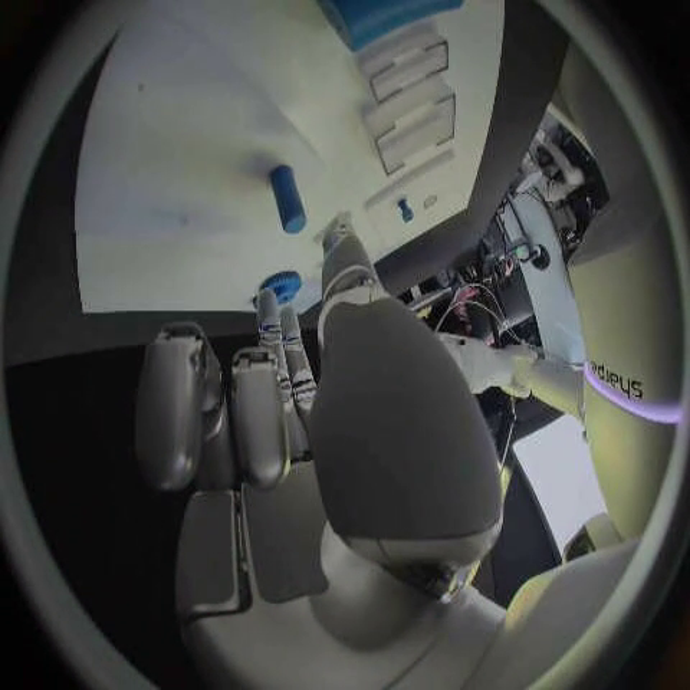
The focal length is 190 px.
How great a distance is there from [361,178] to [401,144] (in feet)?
0.17

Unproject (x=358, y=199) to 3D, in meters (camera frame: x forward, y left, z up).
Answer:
(0.178, -0.019, 0.121)

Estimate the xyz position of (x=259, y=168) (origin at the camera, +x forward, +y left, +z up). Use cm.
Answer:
(10.7, 5.6, 9.8)

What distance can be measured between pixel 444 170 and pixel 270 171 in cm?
19.0

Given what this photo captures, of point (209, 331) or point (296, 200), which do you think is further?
point (209, 331)

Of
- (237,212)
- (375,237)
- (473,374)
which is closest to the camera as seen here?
(237,212)

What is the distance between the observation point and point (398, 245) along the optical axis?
0.32 meters

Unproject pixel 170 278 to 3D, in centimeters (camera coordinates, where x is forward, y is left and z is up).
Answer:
(14.3, 16.9, 5.3)

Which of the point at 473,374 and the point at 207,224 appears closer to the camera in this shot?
the point at 207,224

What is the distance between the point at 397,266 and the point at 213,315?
385mm

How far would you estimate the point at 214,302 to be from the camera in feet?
0.75

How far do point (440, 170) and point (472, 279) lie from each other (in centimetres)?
58.6

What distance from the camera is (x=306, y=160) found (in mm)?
118

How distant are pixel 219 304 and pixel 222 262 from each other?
3.38 inches

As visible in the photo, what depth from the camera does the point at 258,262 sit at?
0.664 feet

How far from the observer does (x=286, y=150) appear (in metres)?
0.10

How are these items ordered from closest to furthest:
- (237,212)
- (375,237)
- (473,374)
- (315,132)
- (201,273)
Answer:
(315,132) < (237,212) < (201,273) < (375,237) < (473,374)

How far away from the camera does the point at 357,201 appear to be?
18.2 cm

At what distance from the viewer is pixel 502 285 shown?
3.728 feet

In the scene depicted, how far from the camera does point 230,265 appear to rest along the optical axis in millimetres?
181

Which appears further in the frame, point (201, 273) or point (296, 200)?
point (201, 273)

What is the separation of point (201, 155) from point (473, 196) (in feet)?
1.19

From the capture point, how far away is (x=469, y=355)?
16.22 inches
